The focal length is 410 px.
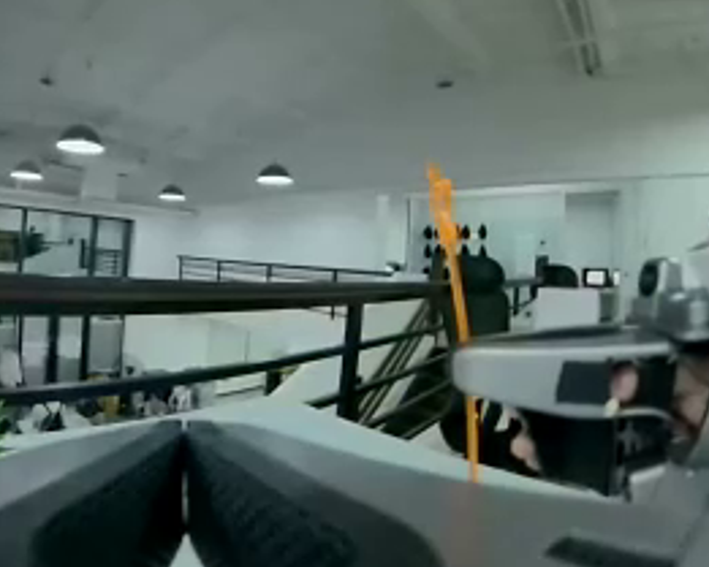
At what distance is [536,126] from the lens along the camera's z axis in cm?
523.9

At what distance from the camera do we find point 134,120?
521.7 centimetres

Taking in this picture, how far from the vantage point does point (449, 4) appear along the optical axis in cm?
354.7

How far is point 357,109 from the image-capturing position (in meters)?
5.856

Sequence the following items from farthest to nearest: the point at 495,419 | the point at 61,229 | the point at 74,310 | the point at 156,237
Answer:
1. the point at 156,237
2. the point at 61,229
3. the point at 495,419
4. the point at 74,310

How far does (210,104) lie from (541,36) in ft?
13.923

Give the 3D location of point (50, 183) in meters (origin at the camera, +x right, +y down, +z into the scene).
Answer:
(-4.343, -1.424, 4.680)

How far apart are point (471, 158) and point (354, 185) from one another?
1608 mm

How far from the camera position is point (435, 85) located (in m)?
5.229

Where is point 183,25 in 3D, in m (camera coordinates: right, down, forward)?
(-1.508, -2.547, 3.260)

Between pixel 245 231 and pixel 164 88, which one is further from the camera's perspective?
pixel 245 231

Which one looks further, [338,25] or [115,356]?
[115,356]

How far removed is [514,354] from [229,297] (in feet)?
2.864

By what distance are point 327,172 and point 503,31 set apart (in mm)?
2919

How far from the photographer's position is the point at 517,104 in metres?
5.254

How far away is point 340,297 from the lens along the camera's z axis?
1409mm

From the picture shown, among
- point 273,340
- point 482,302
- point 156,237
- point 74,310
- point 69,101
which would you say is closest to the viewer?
point 74,310

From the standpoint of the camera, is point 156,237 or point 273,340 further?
point 273,340

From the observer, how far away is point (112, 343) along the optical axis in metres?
7.171

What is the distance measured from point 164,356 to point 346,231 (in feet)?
13.965

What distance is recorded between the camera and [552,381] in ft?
0.630

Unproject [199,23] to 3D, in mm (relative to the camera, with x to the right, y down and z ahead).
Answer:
(-1335, -2546, 3273)

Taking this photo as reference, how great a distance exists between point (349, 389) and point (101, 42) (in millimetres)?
4164
